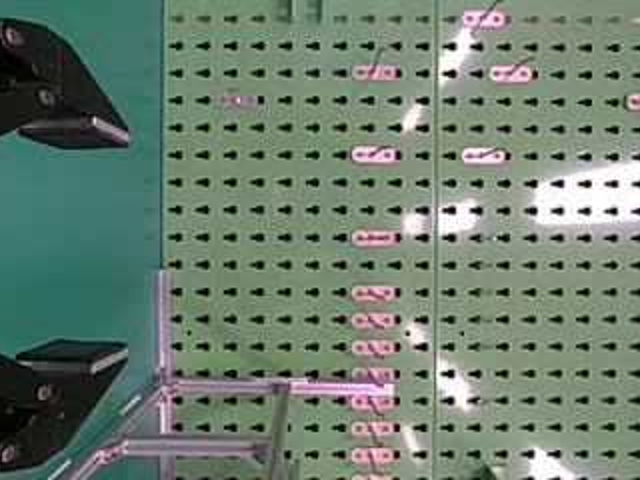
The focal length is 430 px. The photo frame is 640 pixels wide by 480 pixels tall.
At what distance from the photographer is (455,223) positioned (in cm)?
79.1

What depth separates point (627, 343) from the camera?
31.48 inches

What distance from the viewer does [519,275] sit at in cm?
79.5

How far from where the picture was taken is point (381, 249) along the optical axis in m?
0.788

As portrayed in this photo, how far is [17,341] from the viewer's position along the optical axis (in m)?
0.397

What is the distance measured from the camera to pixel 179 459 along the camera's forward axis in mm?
782

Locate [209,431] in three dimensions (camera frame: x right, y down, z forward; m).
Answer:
(-0.205, 0.352, 0.785)

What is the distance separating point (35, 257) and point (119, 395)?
0.281 metres

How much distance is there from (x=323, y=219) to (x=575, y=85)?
52.3 cm

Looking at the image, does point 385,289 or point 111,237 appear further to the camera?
point 385,289

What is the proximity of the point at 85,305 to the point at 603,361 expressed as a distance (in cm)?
86.9

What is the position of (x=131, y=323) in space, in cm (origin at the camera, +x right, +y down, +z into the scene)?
(-29.0, 12.7, 65.3)

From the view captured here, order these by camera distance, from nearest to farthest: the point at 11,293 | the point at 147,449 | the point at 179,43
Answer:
the point at 11,293
the point at 147,449
the point at 179,43

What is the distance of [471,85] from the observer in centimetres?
79.1

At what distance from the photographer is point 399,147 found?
2.589 ft

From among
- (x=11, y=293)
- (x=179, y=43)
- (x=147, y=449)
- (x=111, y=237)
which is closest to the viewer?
(x=11, y=293)

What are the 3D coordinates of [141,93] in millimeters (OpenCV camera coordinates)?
(-290, -238, 690)

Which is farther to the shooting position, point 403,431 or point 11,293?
point 403,431

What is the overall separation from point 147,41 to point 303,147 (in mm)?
312

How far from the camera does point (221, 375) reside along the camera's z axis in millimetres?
782

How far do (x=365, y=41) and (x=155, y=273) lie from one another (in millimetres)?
562

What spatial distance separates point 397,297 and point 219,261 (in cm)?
33.1

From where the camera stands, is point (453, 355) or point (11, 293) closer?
point (11, 293)
